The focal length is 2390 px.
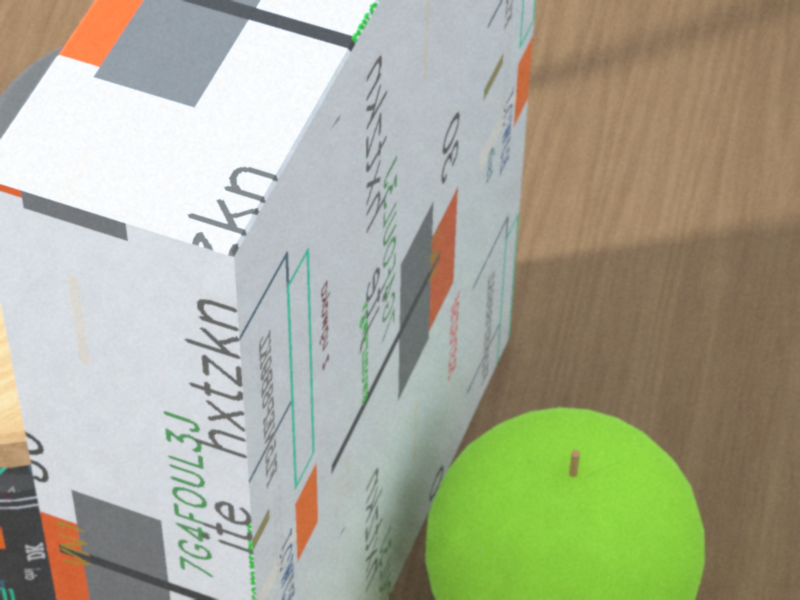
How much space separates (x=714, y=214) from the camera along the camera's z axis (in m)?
0.848

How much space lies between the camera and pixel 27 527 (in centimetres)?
66.5

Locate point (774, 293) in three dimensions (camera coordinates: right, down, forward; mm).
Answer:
(129, -2, 826)

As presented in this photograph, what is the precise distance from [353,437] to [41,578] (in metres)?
0.113

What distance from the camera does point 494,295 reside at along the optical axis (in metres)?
0.763

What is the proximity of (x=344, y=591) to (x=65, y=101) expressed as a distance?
0.220 metres

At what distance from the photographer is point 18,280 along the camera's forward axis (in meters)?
0.521

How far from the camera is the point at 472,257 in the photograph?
712 millimetres

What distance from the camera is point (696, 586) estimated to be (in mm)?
700

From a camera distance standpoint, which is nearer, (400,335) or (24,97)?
(400,335)

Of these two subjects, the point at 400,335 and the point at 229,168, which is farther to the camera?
the point at 400,335

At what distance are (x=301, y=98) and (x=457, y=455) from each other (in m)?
0.289

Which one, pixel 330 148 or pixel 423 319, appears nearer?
pixel 330 148

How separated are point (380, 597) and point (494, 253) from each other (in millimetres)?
112

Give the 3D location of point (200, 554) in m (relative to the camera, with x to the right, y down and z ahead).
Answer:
(-0.048, 0.062, 0.581)

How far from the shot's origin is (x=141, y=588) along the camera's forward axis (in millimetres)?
605

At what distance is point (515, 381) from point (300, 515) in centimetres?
20.8

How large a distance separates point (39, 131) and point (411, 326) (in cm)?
18.1

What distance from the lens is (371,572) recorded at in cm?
71.0

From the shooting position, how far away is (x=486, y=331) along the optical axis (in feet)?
2.522

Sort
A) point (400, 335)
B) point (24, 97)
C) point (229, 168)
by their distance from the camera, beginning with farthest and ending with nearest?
point (24, 97) > point (400, 335) > point (229, 168)

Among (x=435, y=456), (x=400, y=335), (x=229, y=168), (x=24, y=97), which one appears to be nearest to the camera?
(x=229, y=168)

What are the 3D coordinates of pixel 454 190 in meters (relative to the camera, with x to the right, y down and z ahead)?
(0.015, -0.030, 0.661)
